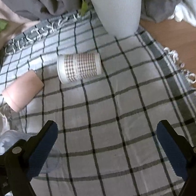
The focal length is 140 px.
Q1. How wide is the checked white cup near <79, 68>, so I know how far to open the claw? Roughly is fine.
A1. 6 cm.

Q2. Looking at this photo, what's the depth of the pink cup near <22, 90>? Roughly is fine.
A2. 29 cm.

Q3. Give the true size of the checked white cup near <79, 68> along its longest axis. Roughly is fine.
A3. 10 cm.

